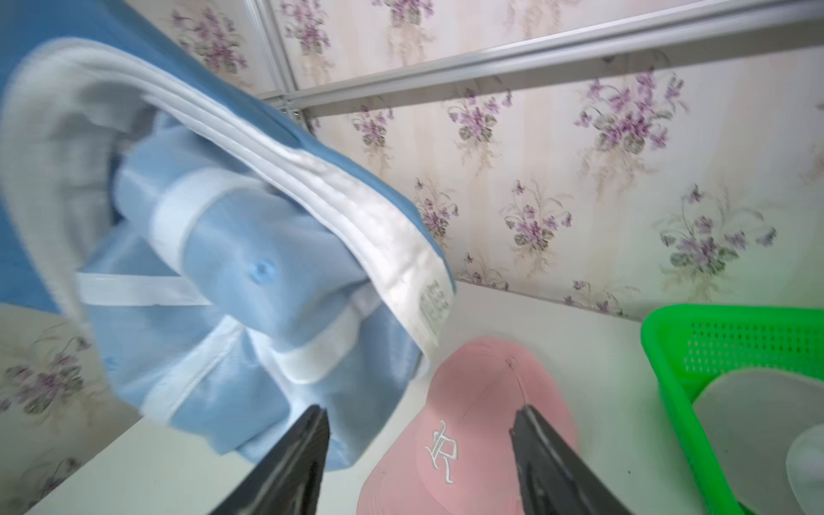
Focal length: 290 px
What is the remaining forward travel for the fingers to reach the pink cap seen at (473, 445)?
Still 11.2 cm.

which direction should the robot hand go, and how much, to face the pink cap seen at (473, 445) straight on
Needs 5.5 cm to the right and 19.0 cm down to point at the pink cap seen at (473, 445).

